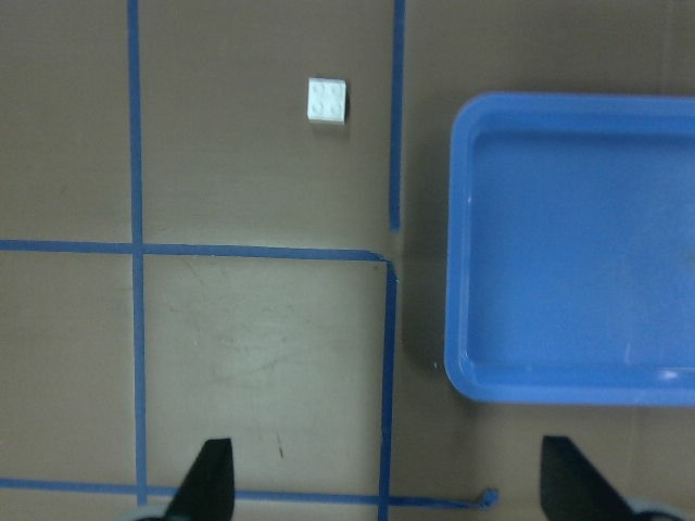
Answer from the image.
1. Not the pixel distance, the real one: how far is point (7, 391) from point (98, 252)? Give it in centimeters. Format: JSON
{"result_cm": 17.0}
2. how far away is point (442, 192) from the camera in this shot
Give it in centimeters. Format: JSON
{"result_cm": 46.1}
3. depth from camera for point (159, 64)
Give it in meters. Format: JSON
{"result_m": 0.452}
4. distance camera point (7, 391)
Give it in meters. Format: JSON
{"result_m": 0.492}
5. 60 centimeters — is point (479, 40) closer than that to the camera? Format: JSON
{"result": true}
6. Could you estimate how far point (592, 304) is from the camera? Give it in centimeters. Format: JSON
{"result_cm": 47.0}
